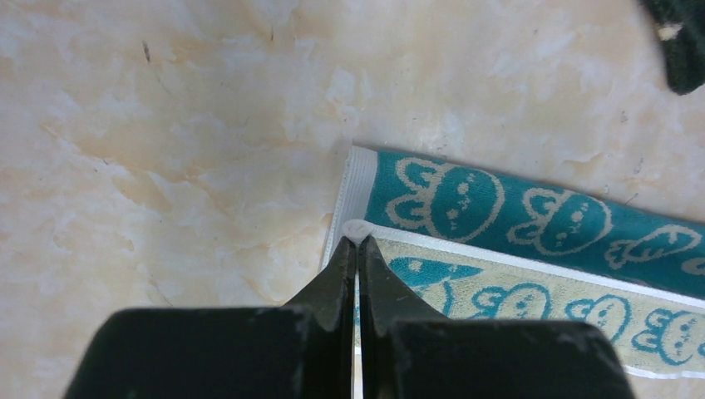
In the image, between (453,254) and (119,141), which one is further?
(453,254)

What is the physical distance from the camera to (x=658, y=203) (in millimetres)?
242

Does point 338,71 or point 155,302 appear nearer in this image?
point 338,71

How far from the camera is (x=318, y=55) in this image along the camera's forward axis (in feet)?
0.570

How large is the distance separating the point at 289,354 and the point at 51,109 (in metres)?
0.193

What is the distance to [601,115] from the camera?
0.697ft

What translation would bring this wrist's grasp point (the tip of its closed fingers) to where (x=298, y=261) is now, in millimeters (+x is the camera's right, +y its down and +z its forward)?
(-34, 16, 57)

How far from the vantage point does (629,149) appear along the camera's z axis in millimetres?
224

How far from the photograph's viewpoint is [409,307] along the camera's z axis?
0.260 feet

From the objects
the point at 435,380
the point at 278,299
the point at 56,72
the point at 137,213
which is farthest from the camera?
the point at 278,299

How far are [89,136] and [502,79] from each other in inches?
8.24

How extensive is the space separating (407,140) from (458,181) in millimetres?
37

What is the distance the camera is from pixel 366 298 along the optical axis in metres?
0.086

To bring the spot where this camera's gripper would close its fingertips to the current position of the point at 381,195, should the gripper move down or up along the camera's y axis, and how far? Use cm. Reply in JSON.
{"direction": "up", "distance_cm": 2.1}

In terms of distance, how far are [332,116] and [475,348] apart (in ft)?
0.539

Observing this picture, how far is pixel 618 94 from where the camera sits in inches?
8.26

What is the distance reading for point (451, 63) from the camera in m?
0.186

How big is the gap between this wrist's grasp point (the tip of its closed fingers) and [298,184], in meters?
0.060

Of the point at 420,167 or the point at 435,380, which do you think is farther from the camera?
the point at 420,167

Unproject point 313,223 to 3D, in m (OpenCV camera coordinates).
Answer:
(-0.025, 0.013, 0.201)

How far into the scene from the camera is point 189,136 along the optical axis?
0.572ft

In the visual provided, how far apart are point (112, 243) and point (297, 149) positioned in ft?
0.352

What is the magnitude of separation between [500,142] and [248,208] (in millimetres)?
146

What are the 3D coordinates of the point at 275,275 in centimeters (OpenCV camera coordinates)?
(-4.8, 4.4, 20.6)

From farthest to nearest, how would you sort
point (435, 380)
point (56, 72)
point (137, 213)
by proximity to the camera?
point (137, 213) > point (56, 72) > point (435, 380)

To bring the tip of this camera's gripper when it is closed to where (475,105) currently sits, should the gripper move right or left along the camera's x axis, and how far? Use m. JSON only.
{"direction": "right", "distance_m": 0.064}

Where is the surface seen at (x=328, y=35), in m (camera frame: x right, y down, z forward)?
(-0.014, -0.079, 0.172)
